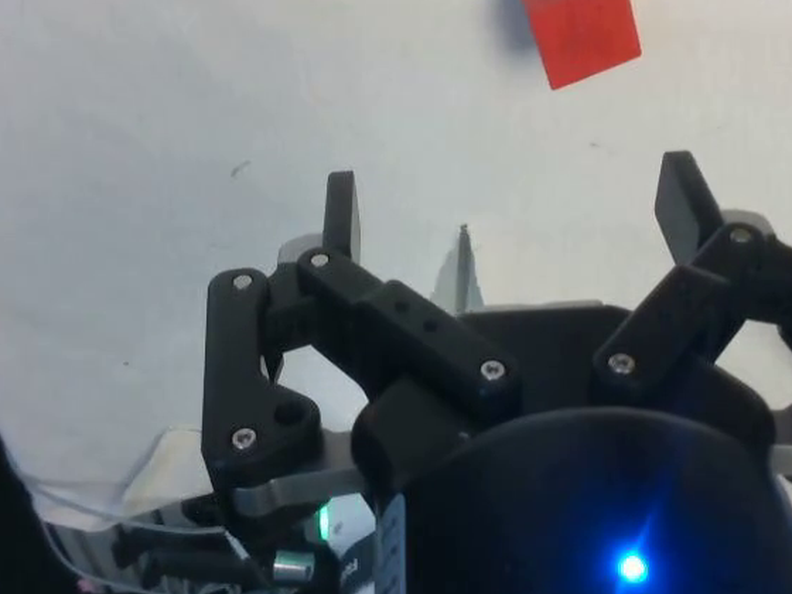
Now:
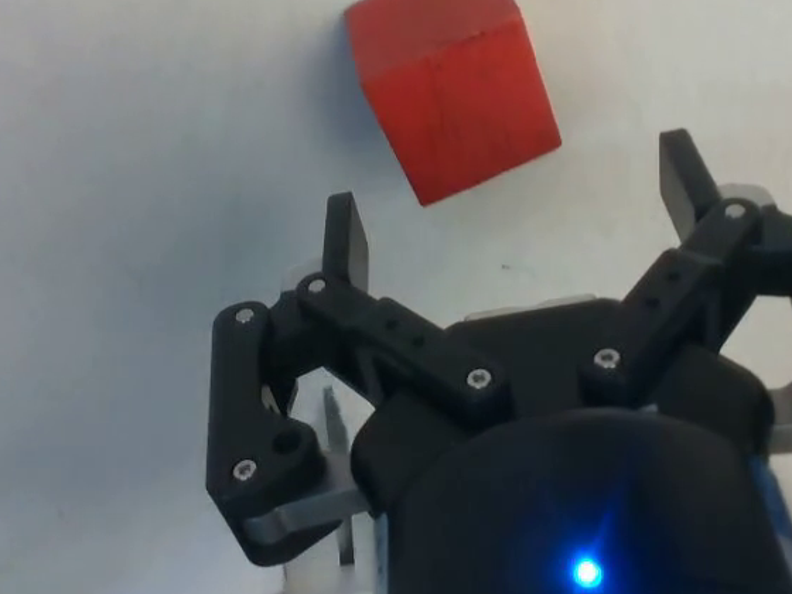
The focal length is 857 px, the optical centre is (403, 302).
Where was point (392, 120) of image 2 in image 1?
[542, 35]
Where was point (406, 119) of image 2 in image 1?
[550, 34]
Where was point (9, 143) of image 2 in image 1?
[301, 41]
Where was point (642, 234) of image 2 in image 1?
[690, 127]
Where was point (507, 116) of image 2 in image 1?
[609, 35]
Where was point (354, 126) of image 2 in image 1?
[508, 41]
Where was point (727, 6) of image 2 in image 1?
out of view
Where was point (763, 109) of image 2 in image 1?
[775, 44]
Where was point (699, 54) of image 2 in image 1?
[734, 5]
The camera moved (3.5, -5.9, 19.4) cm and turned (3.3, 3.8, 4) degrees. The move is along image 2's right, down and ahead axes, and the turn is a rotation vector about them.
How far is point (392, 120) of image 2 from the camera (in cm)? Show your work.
Match in image 1: (542, 35)
Lens distortion: small
Without the rotation = (542, 35) rotated by (-3.3, -3.8, -4) degrees = (466, 83)
Parallax in x = 466 − 392 = 74 px
Pixels from centre = 466 − 403 = 63 px
Depth = (focal length × move right − pixels from centre × move ahead) / parallax = (857 × 3.5 − 63 × 19.4) / 74 = (2999.5 − 1222.2) / 74 = 1777.3 / 74 = 24.0 cm
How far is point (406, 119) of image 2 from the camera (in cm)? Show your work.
Match in image 1: (550, 34)
Lens distortion: small
Without the rotation = (550, 34) rotated by (-3.3, -3.8, -4) degrees = (473, 82)
Parallax in x = 473 − 406 = 67 px
Pixels from centre = 473 − 403 = 70 px
Depth = (focal length × move right − pixels from centre × move ahead) / parallax = (857 × 3.5 − 70 × 19.4) / 67 = (2999.5 − 1358) / 67 = 1641.5 / 67 = 24.5 cm
